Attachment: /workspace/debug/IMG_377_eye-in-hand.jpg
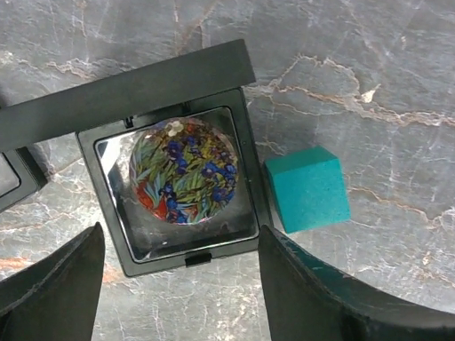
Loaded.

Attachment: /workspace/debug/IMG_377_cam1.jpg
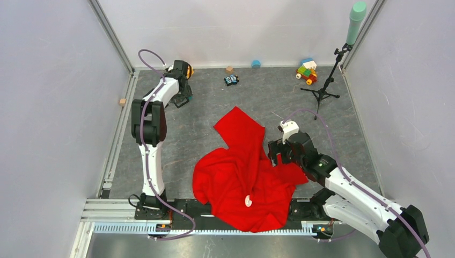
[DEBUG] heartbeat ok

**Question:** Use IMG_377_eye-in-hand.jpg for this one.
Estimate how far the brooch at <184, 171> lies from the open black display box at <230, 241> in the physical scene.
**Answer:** 4.1 cm

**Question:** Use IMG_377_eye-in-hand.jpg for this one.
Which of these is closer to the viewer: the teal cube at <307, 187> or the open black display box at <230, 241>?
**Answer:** the teal cube

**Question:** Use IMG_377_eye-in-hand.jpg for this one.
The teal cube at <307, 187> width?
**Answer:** 2.6 cm

